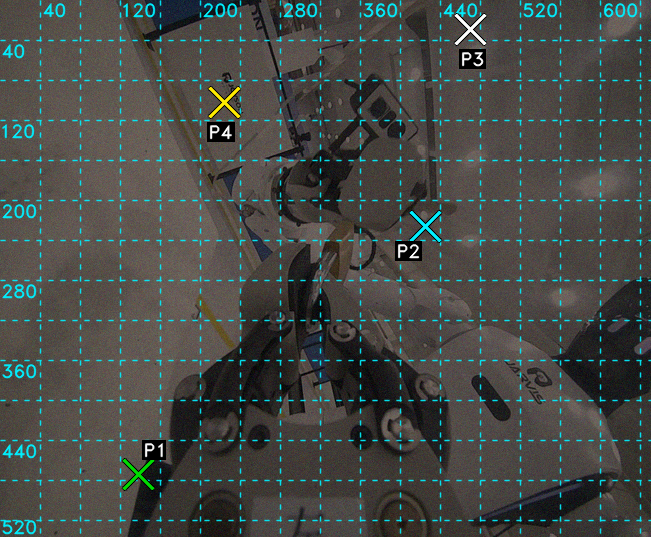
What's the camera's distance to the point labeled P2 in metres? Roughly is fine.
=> 9.5
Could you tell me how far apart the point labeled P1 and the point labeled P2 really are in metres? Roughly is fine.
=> 10.4
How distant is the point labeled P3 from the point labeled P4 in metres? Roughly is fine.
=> 7.7
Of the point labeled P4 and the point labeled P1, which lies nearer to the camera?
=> point labeled P1
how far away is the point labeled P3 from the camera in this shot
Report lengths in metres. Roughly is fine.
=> 6.0
